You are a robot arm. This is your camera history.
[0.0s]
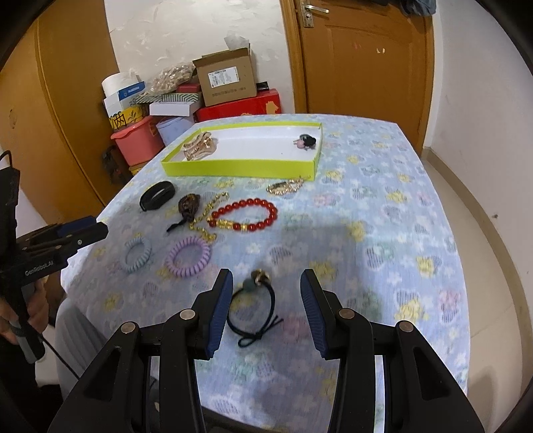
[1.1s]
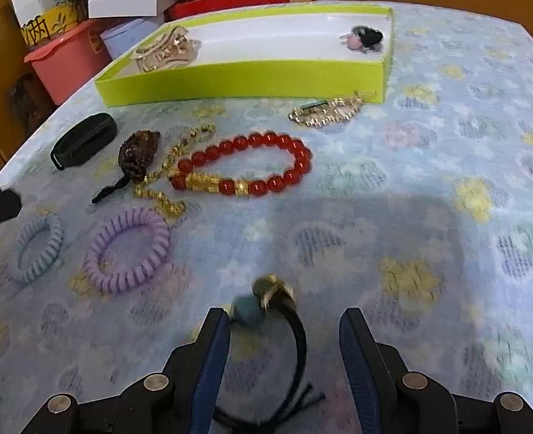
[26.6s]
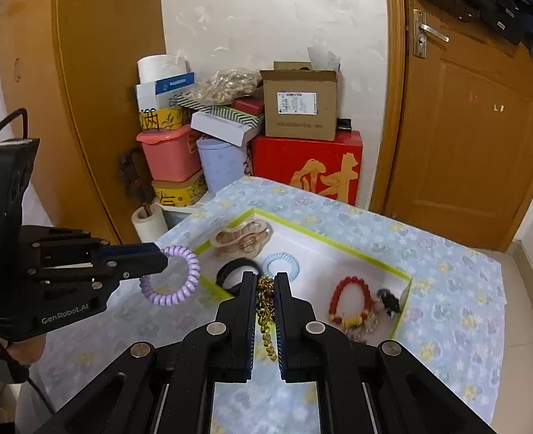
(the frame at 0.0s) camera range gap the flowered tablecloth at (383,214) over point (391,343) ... 16.0 cm.
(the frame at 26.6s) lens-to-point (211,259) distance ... 36.6 cm.
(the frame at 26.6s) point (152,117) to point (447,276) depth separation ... 49.7 cm.
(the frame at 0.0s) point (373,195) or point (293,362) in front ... Point (293,362).
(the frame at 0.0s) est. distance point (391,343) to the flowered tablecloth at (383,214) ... 19.4 cm.
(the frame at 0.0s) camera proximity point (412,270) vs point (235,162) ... Point (412,270).
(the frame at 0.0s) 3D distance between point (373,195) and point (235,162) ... 20.4 cm.
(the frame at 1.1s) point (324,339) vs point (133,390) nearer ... Point (133,390).
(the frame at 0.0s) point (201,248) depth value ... 22.6 cm.
